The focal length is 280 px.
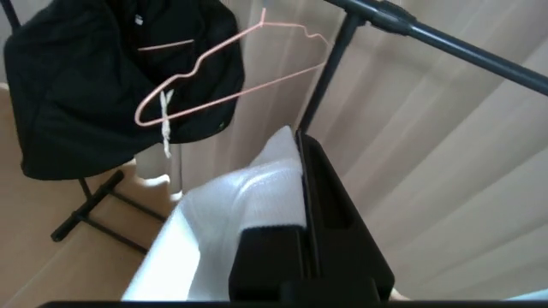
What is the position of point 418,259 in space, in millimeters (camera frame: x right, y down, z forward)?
(616, 440, 1169)

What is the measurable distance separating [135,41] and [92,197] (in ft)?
3.49

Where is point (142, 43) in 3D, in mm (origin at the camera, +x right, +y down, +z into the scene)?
(-268, -233, 577)

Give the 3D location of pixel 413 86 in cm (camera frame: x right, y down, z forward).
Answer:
(35.1, -16.9, 68.6)

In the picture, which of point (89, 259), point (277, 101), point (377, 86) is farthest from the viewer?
point (89, 259)

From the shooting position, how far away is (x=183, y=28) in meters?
0.60

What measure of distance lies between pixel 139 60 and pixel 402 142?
0.71m

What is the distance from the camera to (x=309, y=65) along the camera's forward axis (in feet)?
2.54

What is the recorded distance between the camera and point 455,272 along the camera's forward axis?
1.12m

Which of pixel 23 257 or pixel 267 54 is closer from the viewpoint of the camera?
pixel 267 54

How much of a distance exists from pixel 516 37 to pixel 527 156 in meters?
0.32

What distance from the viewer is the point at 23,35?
0.42 meters

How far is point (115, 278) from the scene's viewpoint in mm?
1165

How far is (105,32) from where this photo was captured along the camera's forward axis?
0.47 metres

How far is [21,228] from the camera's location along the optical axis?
1.19m

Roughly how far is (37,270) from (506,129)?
1643 millimetres

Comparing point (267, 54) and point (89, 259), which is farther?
point (89, 259)

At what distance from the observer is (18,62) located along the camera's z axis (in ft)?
1.45

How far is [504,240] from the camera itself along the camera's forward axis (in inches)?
35.07

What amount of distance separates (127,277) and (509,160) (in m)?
1.40

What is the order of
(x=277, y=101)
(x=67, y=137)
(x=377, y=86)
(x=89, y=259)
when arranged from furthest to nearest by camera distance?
(x=89, y=259)
(x=277, y=101)
(x=377, y=86)
(x=67, y=137)

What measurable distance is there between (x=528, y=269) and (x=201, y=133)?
1161 millimetres

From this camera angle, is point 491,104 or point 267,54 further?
point 267,54
